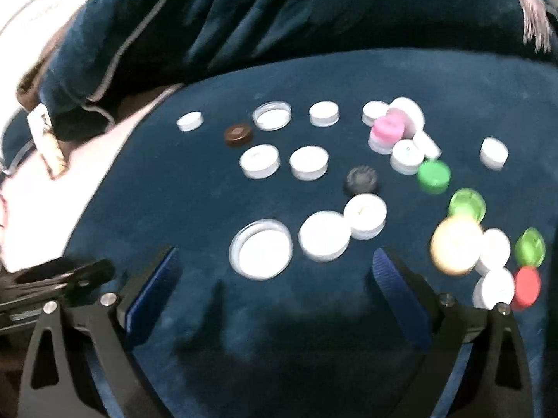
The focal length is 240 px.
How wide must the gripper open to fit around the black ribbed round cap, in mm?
26 mm
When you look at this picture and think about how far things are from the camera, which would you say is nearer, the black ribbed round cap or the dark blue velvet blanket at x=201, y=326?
the dark blue velvet blanket
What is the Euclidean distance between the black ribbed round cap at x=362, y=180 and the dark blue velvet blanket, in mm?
160 mm
